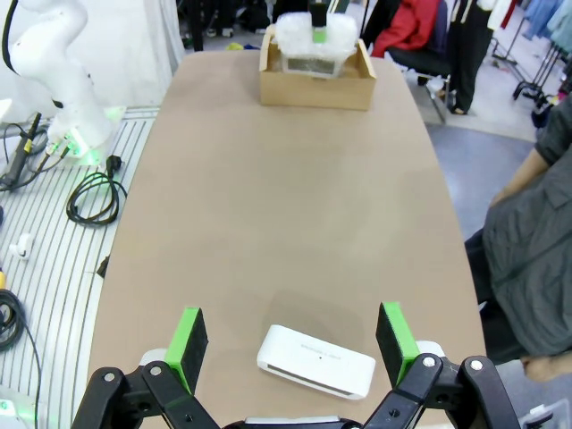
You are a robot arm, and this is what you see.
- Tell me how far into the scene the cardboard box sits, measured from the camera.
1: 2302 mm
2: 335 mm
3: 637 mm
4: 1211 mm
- 3: 637 mm
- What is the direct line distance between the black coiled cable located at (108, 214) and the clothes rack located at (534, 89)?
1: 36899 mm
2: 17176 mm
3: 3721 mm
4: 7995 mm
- 3: 3721 mm
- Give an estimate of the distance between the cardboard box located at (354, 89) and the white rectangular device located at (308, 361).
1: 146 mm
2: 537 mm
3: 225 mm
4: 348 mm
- 2: 537 mm
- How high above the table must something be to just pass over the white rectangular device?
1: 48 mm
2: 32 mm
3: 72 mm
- 3: 72 mm
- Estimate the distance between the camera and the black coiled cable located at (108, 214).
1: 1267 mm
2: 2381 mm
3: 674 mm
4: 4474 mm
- 3: 674 mm
